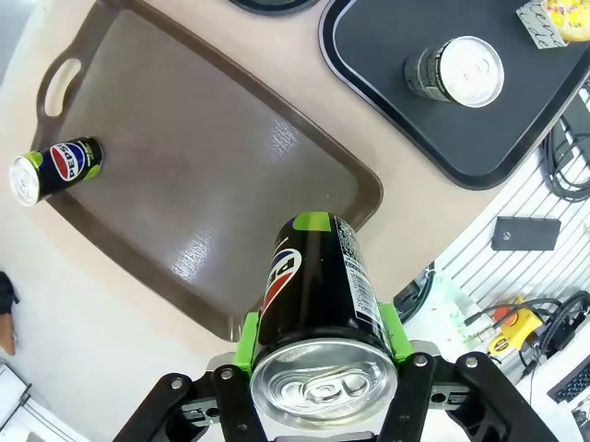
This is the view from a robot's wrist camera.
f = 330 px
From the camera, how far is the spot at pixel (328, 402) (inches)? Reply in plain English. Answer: The distance between the lens and the spot at pixel (328, 402) is 4.2 in.
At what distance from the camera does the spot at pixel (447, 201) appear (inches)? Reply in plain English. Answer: The distance from the camera to the spot at pixel (447, 201) is 13.8 in.
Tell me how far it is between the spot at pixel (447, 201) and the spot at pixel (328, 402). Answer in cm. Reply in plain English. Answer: Measured in 3D, the distance from the spot at pixel (447, 201) to the spot at pixel (328, 402) is 30.6 cm.
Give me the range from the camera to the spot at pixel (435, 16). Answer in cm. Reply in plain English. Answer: The spot at pixel (435, 16) lies at roughly 27.2 cm from the camera.
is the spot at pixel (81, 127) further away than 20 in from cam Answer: No
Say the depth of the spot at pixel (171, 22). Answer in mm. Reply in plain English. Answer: Measured from the camera, the spot at pixel (171, 22) is 286 mm away.
